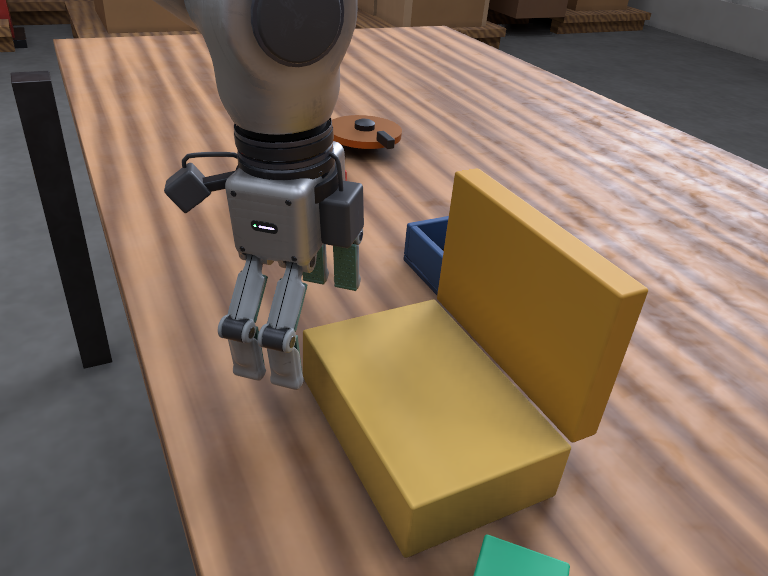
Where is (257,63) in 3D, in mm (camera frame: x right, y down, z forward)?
(-68, -122, 345)

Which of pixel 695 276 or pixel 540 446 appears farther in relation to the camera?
pixel 695 276

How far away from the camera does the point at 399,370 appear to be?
465mm

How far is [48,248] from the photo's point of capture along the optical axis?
209.3 cm

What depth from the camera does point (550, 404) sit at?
428 mm

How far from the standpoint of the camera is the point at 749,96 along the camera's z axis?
166.97 inches

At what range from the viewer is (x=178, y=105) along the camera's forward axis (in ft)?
3.418

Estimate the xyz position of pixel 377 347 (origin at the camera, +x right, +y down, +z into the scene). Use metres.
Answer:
(-0.005, 0.045, 0.485)

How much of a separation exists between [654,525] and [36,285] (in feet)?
6.360

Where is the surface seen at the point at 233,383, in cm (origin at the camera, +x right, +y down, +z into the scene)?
(-12.1, 7.7, 51.3)

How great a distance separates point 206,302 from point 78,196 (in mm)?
2089

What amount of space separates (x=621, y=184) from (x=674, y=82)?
4.081 meters

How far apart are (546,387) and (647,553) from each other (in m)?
0.122

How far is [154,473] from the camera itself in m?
1.381

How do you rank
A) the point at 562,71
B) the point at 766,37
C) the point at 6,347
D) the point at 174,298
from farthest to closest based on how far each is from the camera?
the point at 766,37
the point at 562,71
the point at 6,347
the point at 174,298

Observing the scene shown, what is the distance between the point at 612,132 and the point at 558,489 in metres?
0.800

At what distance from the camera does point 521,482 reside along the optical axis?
40.9cm

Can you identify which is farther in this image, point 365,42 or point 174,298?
point 365,42

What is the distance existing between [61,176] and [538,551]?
1.301 metres

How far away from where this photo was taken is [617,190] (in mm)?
884

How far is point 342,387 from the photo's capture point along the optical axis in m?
0.446

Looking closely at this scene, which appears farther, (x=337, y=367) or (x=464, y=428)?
(x=337, y=367)

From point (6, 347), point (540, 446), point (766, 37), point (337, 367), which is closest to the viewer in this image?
point (540, 446)
